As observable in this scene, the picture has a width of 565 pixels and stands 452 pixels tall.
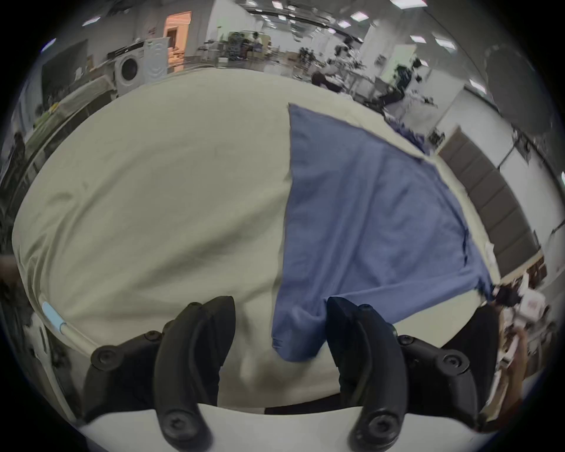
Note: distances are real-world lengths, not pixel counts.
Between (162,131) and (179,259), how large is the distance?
0.211 m

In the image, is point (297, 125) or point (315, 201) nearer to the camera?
point (315, 201)

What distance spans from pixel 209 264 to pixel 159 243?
0.148ft

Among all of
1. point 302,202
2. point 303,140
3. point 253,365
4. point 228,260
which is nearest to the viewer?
point 253,365

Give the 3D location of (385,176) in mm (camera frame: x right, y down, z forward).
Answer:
(173, -84, 238)

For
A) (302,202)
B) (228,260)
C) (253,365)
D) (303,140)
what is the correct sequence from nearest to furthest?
1. (253,365)
2. (228,260)
3. (302,202)
4. (303,140)

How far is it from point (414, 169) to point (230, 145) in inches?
16.56

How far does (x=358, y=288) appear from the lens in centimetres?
13.8

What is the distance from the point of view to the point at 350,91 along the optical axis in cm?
285.0

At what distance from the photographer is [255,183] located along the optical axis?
16.2 cm

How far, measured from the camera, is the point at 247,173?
16.6cm

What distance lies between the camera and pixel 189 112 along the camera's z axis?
0.225 m

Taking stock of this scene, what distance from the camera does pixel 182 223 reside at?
12.0 cm

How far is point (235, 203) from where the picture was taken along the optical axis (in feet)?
0.469

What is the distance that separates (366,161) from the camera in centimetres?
24.4

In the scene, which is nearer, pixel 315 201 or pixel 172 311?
pixel 172 311

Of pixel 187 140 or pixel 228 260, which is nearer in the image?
pixel 228 260

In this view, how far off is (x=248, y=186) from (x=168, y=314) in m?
0.129

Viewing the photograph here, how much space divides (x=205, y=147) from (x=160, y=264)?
0.147 m

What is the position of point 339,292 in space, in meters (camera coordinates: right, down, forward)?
(0.053, 0.061, 0.142)

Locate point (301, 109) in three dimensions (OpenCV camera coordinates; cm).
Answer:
(4.5, -27.9, 33.1)

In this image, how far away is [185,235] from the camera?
0.378 ft

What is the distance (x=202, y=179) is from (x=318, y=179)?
0.128 metres
